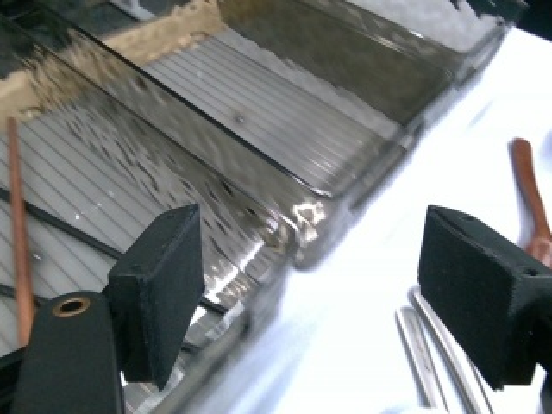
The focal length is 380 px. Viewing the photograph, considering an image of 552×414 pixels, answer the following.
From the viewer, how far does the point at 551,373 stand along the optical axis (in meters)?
0.066

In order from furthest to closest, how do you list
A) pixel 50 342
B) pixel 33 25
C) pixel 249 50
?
pixel 249 50 → pixel 33 25 → pixel 50 342

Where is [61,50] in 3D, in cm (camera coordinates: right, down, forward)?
(-15.3, -11.2, 26.7)

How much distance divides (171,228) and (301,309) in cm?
15.1

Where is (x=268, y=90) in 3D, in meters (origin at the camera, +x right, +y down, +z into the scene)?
(-0.007, -0.106, 0.341)

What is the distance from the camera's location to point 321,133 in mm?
313

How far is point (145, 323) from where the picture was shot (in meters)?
0.069

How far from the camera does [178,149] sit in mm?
189

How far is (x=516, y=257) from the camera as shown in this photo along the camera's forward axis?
72 millimetres

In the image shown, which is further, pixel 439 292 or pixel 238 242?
pixel 238 242

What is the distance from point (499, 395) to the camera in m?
0.203

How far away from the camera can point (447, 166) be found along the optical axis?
0.308m

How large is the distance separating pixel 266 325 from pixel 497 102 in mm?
324

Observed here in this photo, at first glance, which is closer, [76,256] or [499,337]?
[499,337]

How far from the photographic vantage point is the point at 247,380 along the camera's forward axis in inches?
7.70

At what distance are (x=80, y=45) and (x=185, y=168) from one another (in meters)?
0.130

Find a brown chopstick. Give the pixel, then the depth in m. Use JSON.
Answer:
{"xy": [19, 250], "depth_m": 0.218}

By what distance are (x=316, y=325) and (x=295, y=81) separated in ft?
0.748
